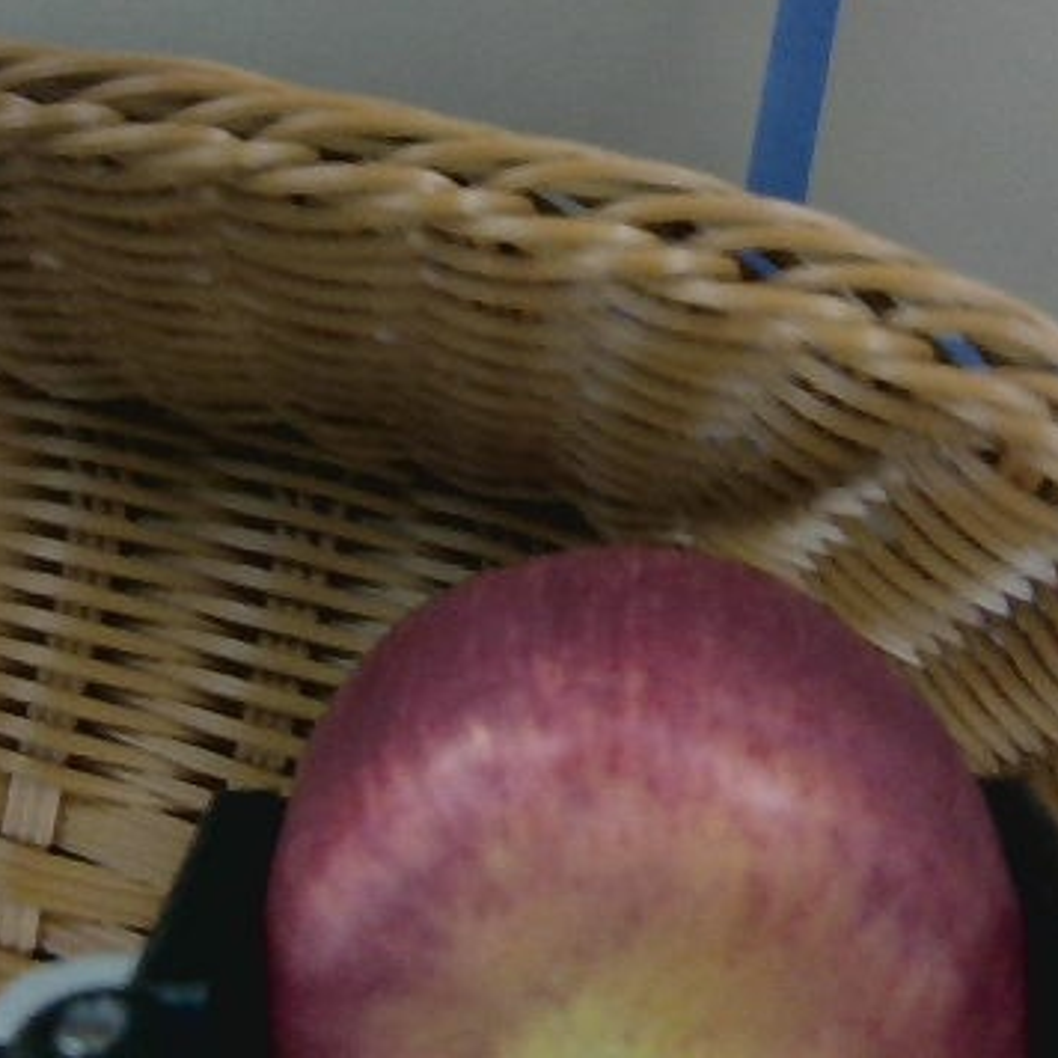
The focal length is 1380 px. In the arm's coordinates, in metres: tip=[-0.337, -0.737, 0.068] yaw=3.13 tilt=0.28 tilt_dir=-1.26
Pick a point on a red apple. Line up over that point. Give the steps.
Red apple: pixel (619, 806)
Where the gripper would land: (612, 842)
Offset right in the image: about 0.002 m
Offset up in the image: about 0.011 m
Image right, in the arm's axes = (cos(yaw), sin(yaw)) = (cos(3.13), sin(3.13)) = (-1.000, 0.012)
Image up, in the arm's axes = (-sin(yaw), cos(yaw)) = (-0.012, -1.000)
Move = offset right * image right + offset up * image up = 0.002 * (-1.000, 0.012) + 0.011 * (-0.012, -1.000) = (-0.002, -0.011) m
Target = tip + move = (-0.337, -0.737) + (-0.002, -0.011) = (-0.339, -0.748) m
Length of the move = sqrt((-0.002)^2 + (-0.011)^2) = 0.011 m
Lined up to begin with (within 0.02 m)? 0.011 < 0.02, so yes
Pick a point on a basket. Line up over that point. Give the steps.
Basket: pixel (34, 402)
Where the gripper would land: (612, 842)
Offset right in the image: about -0.092 m
Offset up in the image: about 0.060 m
Image right, in the arm's axes = (cos(yaw), sin(yaw)) = (cos(3.13), sin(3.13)) = (-1.000, 0.012)
Image up, in the arm's axes = (-sin(yaw), cos(yaw)) = (-0.012, -1.000)
Move = offset right * image right + offset up * image up = -0.092 * (-1.000, 0.012) + 0.060 * (-0.012, -1.000) = (0.091, -0.061) m
Target = tip + move = (-0.337, -0.737) + (0.091, -0.061) = (-0.246, -0.798) m
Length of the move = sqrt(0.091^2 + (-0.061)^2) = 0.110 m
Lined up to begin with (within 0.02 m)? 0.110 >= 0.02, so no
